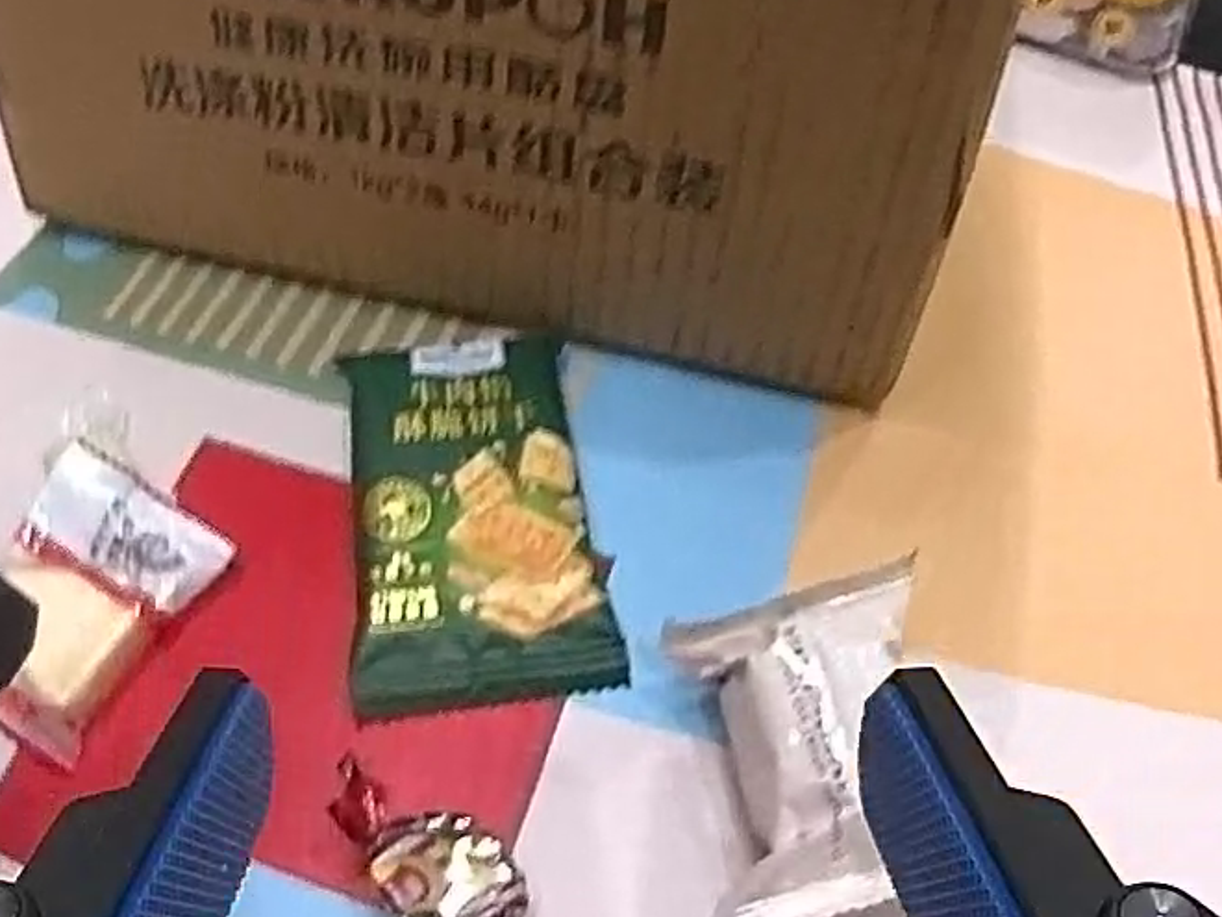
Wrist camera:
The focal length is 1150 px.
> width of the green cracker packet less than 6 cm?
yes
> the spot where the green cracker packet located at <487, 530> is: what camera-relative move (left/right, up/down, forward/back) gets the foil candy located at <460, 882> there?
right: 0 cm; up: 5 cm; forward: 6 cm
